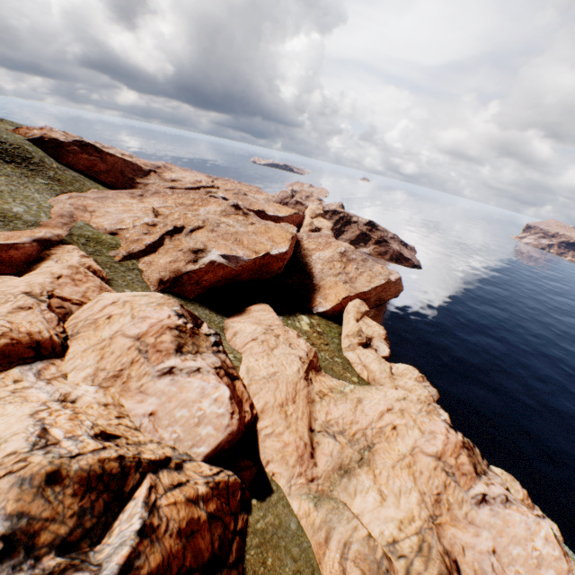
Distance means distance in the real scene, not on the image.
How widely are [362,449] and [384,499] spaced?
11.8ft

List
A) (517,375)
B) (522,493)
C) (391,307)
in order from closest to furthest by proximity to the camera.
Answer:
1. (522,493)
2. (517,375)
3. (391,307)

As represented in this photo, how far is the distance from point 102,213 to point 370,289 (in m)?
47.7

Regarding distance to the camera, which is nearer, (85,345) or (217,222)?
(85,345)

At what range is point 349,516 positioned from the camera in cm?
1847

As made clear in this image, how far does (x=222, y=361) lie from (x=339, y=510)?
13.1 meters

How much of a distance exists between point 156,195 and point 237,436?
5644cm

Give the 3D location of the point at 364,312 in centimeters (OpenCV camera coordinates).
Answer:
(1349, 434, 5050)

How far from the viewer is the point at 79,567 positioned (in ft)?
30.6

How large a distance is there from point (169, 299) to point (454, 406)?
134 feet

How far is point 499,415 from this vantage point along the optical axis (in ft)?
136

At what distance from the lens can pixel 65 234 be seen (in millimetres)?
35719

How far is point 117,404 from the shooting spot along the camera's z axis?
18656 mm

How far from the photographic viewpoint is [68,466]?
11.1 metres

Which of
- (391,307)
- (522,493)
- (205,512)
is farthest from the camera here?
(391,307)

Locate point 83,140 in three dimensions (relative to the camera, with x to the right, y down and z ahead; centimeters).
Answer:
(-4386, -3152, 6169)

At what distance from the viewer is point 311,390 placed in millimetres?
28812

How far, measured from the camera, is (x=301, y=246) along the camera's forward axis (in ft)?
233

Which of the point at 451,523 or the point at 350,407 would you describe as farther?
the point at 350,407

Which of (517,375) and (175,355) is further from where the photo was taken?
(517,375)

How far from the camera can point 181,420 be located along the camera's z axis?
19.0m

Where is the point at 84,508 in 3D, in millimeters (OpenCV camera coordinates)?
(-7615, 8253, 10758)

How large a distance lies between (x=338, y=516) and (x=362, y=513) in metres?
2.88
